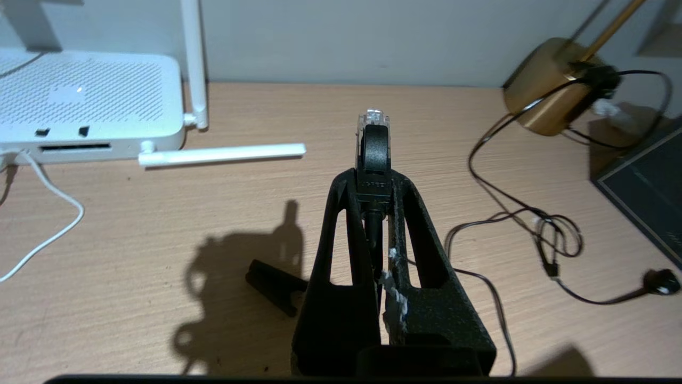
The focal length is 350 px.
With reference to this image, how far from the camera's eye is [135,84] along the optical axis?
0.383m

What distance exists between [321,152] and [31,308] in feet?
1.060

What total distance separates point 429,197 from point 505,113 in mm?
268

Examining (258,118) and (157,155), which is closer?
(157,155)

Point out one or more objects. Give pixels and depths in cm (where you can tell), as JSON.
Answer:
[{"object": "router", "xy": [84, 101], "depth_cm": 35.4}, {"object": "ethernet cable", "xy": [373, 139]}]

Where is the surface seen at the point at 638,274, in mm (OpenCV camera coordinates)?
(406, 107, 474)

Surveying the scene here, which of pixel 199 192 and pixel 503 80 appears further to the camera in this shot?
pixel 503 80

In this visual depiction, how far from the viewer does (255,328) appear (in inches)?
12.64

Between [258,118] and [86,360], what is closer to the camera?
[86,360]

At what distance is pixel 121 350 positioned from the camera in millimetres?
293

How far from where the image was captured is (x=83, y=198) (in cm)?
35.1

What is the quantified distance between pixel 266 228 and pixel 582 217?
460mm

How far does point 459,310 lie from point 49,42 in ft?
1.598

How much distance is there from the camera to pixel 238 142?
42.8 centimetres

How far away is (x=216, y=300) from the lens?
0.328 meters

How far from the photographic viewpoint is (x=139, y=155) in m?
0.341

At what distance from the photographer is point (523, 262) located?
1.462 feet

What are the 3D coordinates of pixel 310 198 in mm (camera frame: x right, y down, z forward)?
(-37, 2, 408)
